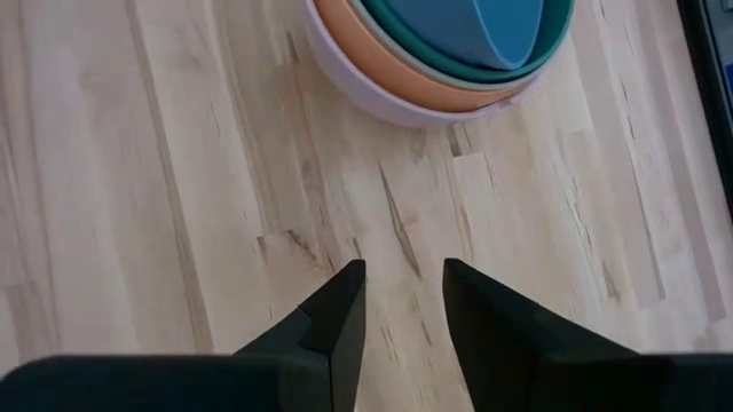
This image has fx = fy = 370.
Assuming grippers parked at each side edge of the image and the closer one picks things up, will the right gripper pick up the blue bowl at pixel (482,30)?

yes

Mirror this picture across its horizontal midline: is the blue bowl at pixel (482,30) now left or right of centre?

right

